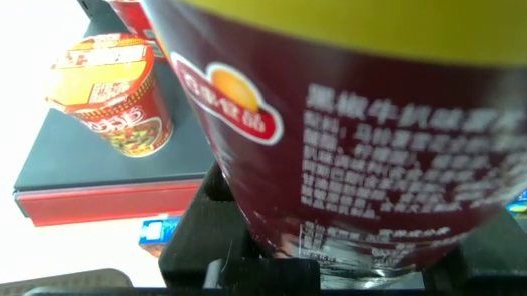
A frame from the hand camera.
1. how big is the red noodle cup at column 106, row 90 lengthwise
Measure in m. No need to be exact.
0.11 m
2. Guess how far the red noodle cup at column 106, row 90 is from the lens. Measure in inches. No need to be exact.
11 in
